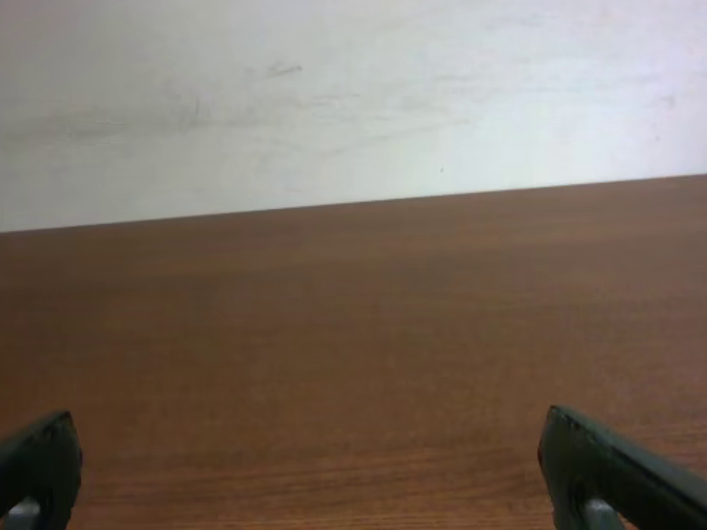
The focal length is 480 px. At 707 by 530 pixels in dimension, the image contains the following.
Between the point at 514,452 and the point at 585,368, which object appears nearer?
the point at 514,452

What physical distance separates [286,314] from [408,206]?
25.4cm

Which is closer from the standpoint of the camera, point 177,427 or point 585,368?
point 177,427

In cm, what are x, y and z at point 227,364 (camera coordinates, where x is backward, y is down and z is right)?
(-37.3, 7.9, -10.1)

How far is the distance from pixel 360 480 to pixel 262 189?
42.2 cm

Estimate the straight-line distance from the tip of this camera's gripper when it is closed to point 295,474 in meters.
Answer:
0.214

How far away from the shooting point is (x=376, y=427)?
1.033 ft

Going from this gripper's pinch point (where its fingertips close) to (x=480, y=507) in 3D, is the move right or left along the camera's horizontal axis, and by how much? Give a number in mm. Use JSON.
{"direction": "right", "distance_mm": 78}

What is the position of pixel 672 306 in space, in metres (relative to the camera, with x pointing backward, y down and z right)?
(-0.411, 0.034, 0.260)

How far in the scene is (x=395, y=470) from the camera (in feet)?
0.938

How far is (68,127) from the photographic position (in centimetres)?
56.1

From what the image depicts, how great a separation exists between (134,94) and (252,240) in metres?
0.225

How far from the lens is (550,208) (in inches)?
23.14

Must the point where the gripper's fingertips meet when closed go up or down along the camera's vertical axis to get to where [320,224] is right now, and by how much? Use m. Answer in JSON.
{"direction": "up", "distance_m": 0.083}

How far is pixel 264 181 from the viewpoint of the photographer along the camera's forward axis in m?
0.611

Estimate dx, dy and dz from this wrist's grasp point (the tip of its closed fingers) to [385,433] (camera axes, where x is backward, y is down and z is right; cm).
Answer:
(-21.5, 7.5, 2.9)

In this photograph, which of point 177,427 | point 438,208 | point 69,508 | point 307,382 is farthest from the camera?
point 438,208

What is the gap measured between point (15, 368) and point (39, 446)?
0.382m

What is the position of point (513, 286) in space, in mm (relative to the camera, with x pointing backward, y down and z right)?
(-450, 20, 145)

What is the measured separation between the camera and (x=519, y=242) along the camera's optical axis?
520mm

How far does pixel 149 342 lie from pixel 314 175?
306 millimetres

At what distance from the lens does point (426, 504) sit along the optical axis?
267 mm

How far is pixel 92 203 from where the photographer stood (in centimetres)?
60.9

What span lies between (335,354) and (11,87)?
510 millimetres

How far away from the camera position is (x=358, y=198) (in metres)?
0.632

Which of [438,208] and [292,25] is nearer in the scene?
[292,25]

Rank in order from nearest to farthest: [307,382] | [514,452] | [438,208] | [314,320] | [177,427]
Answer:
1. [514,452]
2. [177,427]
3. [307,382]
4. [314,320]
5. [438,208]
